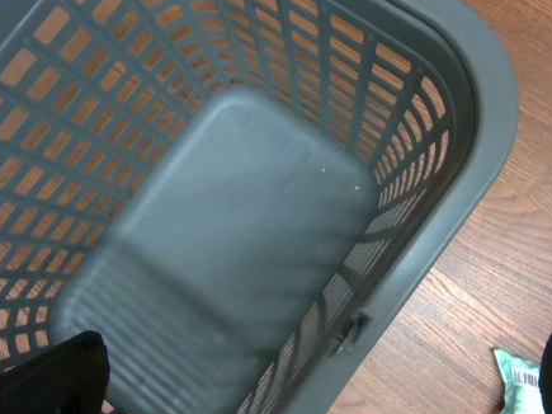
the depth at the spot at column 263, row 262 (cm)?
46

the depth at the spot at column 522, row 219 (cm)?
44

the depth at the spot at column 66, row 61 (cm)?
31

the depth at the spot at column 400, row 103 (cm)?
28

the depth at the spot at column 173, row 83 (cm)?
41

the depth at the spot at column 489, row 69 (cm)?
19

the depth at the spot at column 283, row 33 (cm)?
31

